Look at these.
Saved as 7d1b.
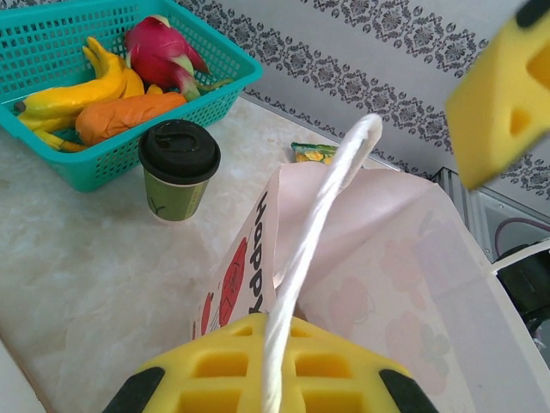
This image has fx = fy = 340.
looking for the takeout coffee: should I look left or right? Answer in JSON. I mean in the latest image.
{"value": "left"}
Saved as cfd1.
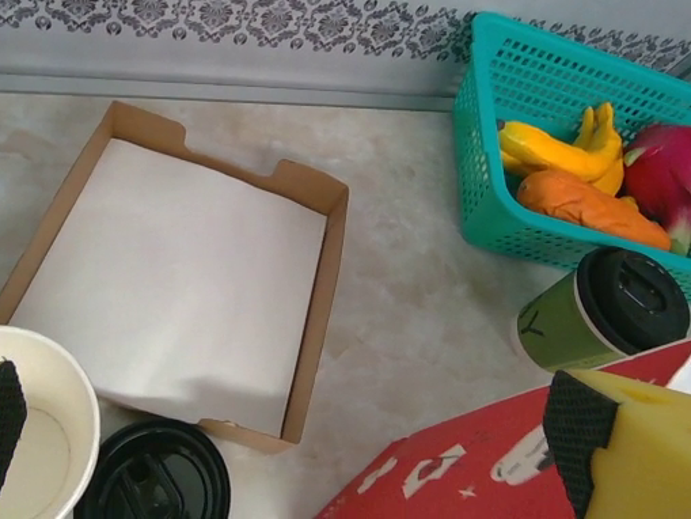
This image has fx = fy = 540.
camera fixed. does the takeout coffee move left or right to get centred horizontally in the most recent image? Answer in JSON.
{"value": "left"}
